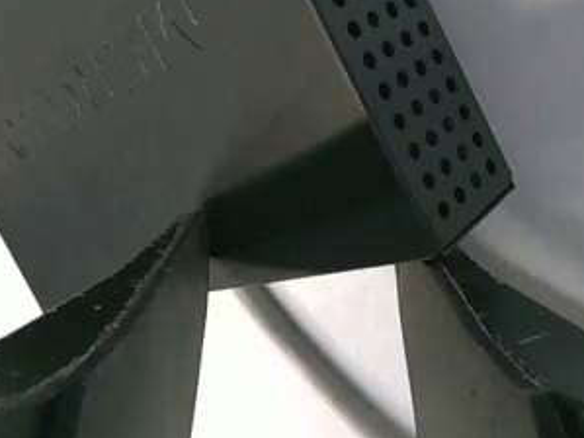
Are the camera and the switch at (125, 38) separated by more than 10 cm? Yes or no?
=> yes
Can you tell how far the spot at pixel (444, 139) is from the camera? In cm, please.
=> about 11.9 cm
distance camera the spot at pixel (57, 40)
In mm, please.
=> about 157 mm
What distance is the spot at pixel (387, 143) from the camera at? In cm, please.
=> about 11.3 cm
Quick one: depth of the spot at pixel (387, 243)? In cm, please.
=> about 12.2 cm
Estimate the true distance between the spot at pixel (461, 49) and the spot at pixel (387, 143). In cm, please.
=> about 3.6 cm
